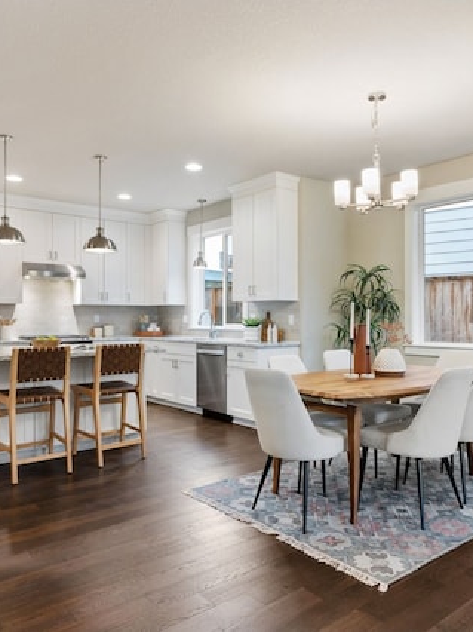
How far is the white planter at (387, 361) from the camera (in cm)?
365.8
